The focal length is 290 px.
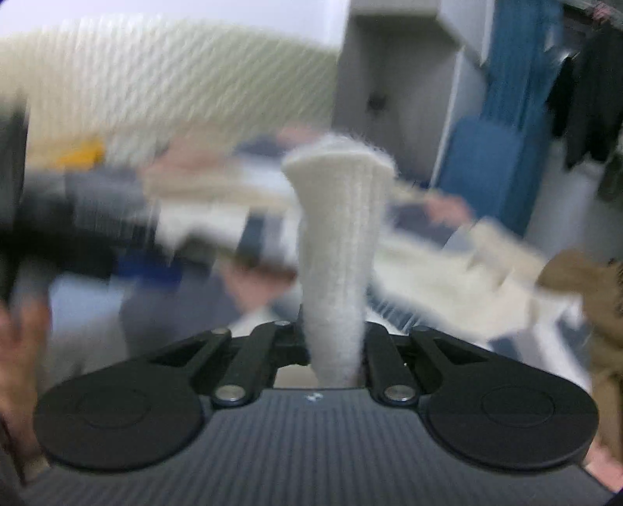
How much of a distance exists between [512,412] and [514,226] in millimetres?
2335

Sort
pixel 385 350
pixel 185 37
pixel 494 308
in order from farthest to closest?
pixel 185 37 > pixel 494 308 > pixel 385 350

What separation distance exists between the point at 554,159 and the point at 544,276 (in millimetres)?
1756

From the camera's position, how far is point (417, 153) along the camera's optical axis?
58.62 inches

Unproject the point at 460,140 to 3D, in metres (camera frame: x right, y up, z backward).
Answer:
(0.749, 0.543, -1.310)

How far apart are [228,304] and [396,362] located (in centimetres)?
33.3

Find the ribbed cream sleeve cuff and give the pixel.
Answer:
[338, 241]

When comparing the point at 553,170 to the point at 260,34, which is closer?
the point at 260,34

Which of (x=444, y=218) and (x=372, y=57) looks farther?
(x=372, y=57)

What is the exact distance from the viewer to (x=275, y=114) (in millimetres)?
1101

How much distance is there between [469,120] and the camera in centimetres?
125.7

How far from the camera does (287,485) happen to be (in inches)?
1.31

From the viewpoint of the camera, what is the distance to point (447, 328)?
0.362 metres

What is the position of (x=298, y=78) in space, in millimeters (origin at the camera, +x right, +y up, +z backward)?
(-79, 714, -1096)

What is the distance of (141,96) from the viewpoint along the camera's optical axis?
716 mm

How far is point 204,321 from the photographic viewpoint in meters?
0.334

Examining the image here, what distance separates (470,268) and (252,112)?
3.128ft

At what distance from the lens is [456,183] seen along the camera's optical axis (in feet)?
4.498
